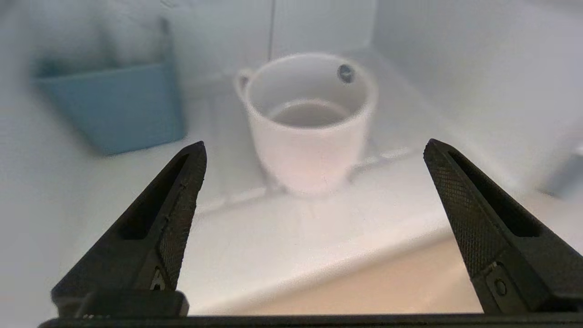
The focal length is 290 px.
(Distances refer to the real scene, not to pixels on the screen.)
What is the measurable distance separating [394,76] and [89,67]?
0.270 metres

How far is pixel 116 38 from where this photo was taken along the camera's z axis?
0.787ft

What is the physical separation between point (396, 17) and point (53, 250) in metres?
0.317

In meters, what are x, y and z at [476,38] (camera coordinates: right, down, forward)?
(0.118, -0.080, 0.188)

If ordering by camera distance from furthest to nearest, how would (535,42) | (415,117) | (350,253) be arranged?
(415,117)
(350,253)
(535,42)

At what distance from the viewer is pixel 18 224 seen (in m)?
0.169

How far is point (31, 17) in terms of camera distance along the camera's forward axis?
0.206 meters

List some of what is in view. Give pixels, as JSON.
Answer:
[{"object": "plain white cup", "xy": [310, 132]}]

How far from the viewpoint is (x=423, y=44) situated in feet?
0.773

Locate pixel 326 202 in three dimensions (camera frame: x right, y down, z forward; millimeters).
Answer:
(25, 29, 223)

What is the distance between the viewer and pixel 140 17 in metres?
0.241

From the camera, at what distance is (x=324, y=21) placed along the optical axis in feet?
0.976

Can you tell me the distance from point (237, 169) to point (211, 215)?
0.045 meters

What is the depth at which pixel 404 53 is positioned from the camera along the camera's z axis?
26.3cm

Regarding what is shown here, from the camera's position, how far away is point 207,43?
0.929 ft

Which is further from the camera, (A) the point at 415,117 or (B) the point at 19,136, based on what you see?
(A) the point at 415,117

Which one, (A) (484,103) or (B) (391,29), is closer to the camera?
(A) (484,103)

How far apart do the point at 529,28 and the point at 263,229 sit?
0.198 meters
